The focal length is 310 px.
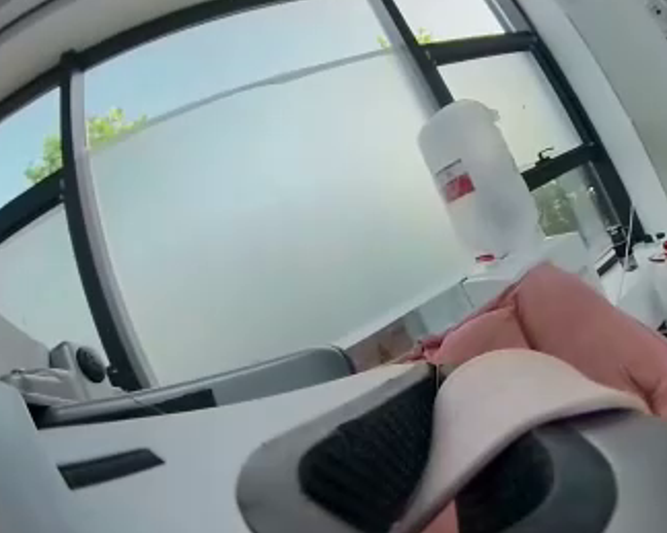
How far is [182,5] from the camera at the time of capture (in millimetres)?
1348

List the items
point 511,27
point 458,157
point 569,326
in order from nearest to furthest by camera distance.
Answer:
point 569,326
point 458,157
point 511,27

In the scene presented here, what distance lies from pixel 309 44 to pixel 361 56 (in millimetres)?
277

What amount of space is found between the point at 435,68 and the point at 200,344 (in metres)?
1.66

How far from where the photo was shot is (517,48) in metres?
1.36

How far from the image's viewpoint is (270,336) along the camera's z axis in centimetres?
132.6

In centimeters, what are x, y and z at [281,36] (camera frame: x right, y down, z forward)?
(-34.7, -115.9, 141.3)

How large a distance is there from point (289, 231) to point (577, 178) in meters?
1.70

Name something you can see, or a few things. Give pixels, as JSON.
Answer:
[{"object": "big water bottle", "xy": [470, 186]}]

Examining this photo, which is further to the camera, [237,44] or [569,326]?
[237,44]

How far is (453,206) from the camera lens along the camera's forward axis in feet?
2.77

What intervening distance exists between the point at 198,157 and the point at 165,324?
2.322ft

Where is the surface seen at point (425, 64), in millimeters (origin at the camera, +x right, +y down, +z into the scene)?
(406, -1011, 1317)

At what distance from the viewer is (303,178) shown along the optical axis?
136.6cm

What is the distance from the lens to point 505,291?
1.902ft

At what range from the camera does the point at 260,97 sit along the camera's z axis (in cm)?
138.6

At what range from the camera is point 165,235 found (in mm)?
1347

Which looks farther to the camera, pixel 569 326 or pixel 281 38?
pixel 281 38
